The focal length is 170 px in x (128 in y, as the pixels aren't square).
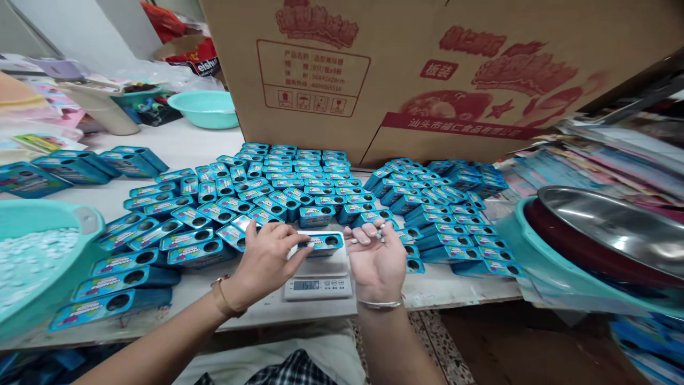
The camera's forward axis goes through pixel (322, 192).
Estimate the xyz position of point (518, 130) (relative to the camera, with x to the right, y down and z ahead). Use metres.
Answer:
(0.626, -0.262, 0.532)

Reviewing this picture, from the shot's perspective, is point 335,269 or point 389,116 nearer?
point 335,269

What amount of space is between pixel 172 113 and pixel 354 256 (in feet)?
3.363

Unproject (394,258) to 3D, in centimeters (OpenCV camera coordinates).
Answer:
(9.4, 11.5, 21.9)

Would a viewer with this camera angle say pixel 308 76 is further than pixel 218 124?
No

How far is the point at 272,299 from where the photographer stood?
1.078ft

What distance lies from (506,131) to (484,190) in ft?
0.856

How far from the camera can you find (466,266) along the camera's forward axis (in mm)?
393

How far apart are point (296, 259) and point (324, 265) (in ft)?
0.434

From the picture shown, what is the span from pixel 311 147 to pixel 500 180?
2.296ft

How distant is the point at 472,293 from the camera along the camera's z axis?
393 millimetres

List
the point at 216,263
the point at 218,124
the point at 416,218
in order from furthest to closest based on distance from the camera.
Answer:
the point at 218,124 → the point at 416,218 → the point at 216,263

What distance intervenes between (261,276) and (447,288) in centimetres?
44.5

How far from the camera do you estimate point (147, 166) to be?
0.482m

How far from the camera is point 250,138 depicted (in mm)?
555

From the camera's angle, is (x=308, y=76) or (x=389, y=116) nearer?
(x=308, y=76)

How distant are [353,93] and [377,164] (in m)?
0.334

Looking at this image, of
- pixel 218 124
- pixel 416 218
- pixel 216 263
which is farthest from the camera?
pixel 218 124

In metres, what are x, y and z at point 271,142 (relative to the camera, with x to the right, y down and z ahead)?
(-0.176, -0.223, 0.560)

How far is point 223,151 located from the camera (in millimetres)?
794

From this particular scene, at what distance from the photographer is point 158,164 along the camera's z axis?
1.671 feet

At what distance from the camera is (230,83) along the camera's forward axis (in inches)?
15.72

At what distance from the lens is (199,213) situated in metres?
0.350
